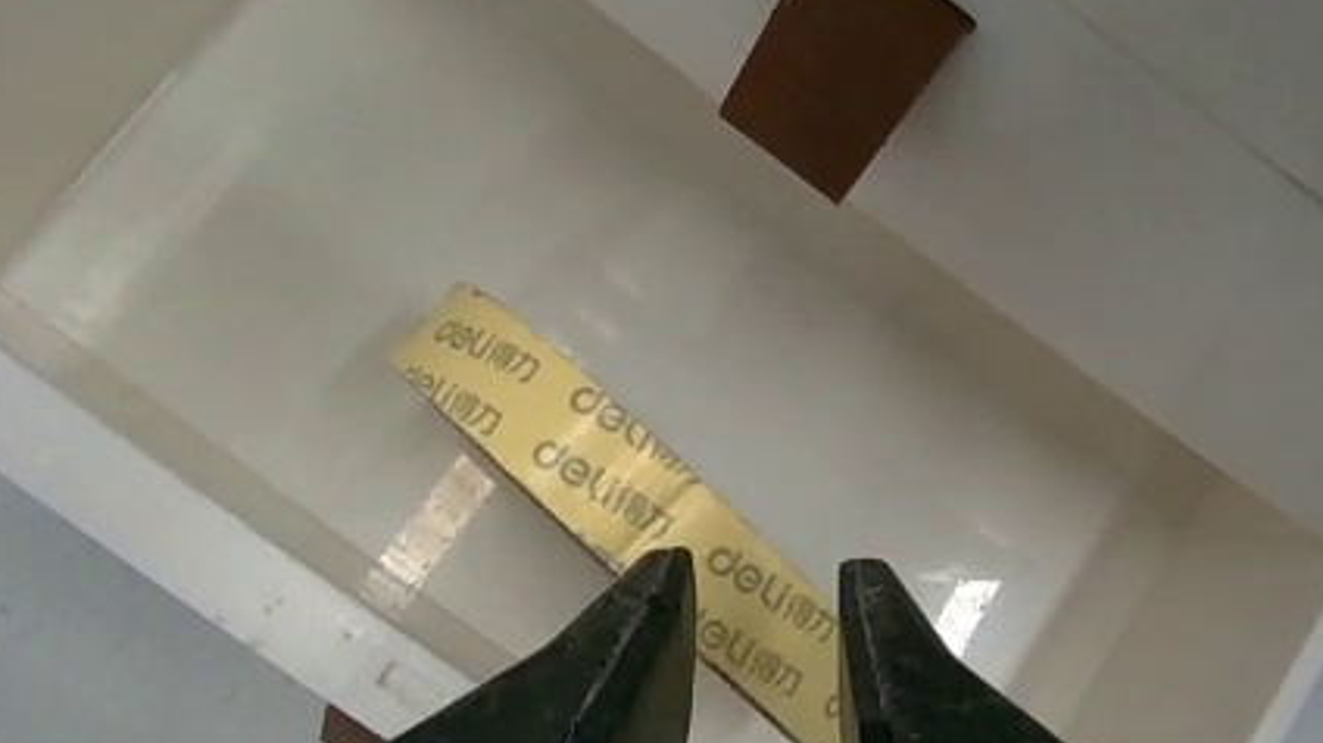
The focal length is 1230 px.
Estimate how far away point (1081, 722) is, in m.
0.267
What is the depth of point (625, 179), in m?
0.266
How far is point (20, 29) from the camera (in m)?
0.198
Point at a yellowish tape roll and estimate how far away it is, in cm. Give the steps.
Position in the image: (591, 463)
Opposite edges: (610, 568), (695, 476)
Size in pixels = sqrt((695 - 610)**2 + (568 - 476)**2) = 125 px
True size ~ 1.9 cm
Distance = focal length * true size / size in pixels = 1230 * 1.9 / 125 = 18.7 cm
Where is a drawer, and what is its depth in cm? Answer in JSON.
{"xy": [216, 92], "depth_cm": 25.1}
